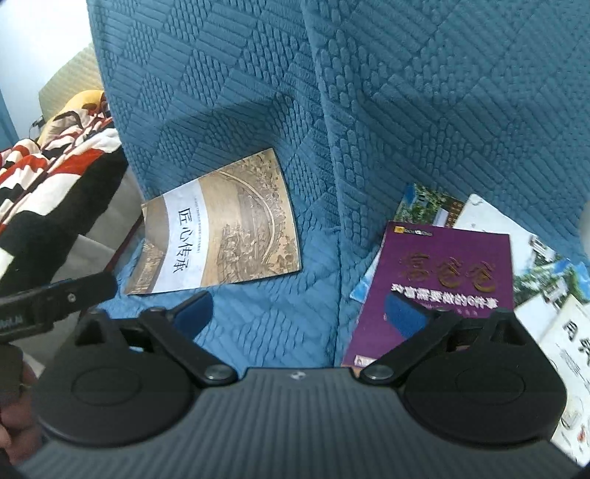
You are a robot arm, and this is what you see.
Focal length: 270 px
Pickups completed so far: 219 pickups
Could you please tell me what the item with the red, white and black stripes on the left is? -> It looks like a striped cloth or blanket.
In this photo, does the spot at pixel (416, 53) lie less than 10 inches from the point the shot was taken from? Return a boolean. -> True
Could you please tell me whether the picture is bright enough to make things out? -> Yes, the scene is lit well enough to see things clearly.
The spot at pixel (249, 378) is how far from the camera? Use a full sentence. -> The distance from the camera to the spot at pixel (249, 378) comes out to 2.2 inches.
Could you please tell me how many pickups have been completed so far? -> So far, 219 pickups have been completed.
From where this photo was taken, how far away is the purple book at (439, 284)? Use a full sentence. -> The distance from the camera to the purple book at (439, 284) comes out to 9.5 inches.
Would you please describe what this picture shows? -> Several books and printed papers lie on quilted fabric in front of a dark gripper, with a striped cloth off to the left.
